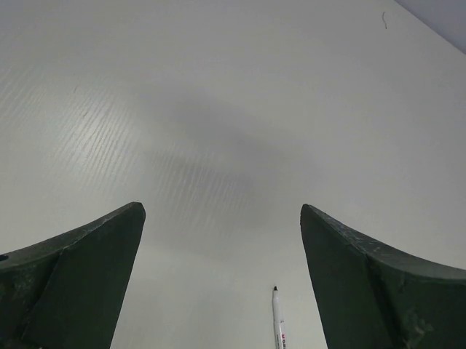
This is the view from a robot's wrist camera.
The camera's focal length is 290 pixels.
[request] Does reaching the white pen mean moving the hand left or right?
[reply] Right.
